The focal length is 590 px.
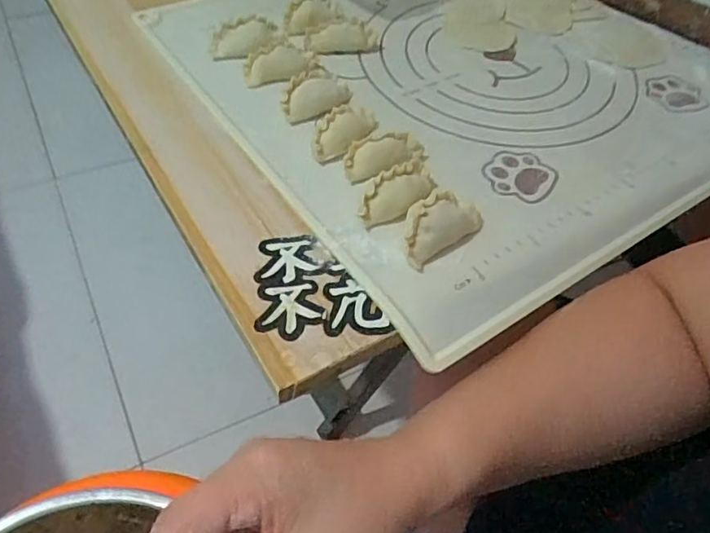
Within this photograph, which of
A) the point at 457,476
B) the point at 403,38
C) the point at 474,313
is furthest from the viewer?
the point at 403,38

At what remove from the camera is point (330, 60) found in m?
0.473

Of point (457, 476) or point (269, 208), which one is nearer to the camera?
point (457, 476)

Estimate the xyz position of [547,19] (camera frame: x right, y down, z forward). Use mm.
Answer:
(176, -226, 540)

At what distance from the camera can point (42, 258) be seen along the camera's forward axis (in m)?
1.021

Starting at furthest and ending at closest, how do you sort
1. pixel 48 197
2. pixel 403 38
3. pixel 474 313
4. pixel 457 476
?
pixel 48 197, pixel 403 38, pixel 474 313, pixel 457 476

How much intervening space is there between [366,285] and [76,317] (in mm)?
756

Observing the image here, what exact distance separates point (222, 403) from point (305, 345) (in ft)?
1.755

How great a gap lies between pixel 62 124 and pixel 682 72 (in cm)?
109.8

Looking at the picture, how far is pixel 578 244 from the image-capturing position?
372 millimetres

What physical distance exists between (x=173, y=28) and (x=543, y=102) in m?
0.310

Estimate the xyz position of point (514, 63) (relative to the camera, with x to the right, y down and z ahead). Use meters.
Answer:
(0.135, -0.172, 0.499)

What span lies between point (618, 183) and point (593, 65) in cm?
15.3

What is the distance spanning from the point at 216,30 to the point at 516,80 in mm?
249

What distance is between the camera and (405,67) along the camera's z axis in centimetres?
48.4

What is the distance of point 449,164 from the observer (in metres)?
0.407

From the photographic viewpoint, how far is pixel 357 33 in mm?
483

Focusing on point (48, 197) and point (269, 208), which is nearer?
point (269, 208)

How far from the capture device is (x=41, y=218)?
1.071m

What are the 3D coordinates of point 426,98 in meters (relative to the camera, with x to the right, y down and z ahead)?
(0.055, -0.131, 0.460)

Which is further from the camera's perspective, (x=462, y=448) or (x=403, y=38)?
(x=403, y=38)

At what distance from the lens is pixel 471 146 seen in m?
0.423

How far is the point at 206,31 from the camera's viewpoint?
0.494 m
